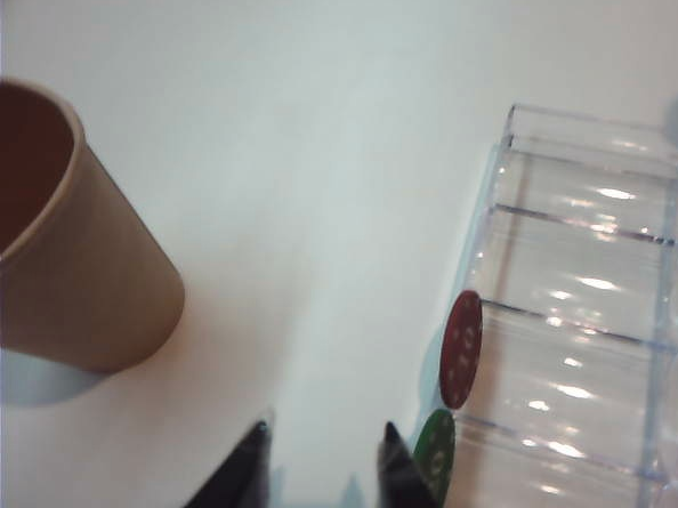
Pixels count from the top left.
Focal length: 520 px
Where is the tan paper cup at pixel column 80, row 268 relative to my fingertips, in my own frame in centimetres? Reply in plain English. In the end effector's own frame, reaching the tan paper cup at pixel column 80, row 268 takes a move of 7.1 cm left, 0.3 cm up and 5.3 cm forward.
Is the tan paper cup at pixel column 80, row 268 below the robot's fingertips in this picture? No.
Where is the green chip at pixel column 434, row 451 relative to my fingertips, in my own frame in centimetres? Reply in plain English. In the end effector's own frame, reaching the green chip at pixel column 434, row 451 takes a move of 2.6 cm right, 4.7 cm down and 3.6 cm forward.
